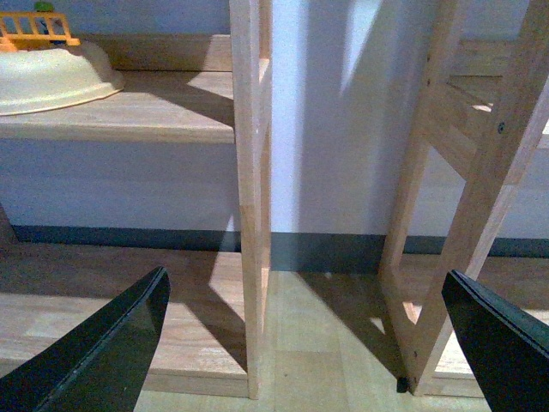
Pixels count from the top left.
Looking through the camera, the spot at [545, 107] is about 31.6 centimetres away.
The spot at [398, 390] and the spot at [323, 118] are 48.9 centimetres apart.
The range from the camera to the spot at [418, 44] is 53.9 centimetres.
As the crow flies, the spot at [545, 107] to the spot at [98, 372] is 40.2 centimetres.
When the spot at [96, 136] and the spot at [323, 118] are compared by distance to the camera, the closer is the spot at [96, 136].
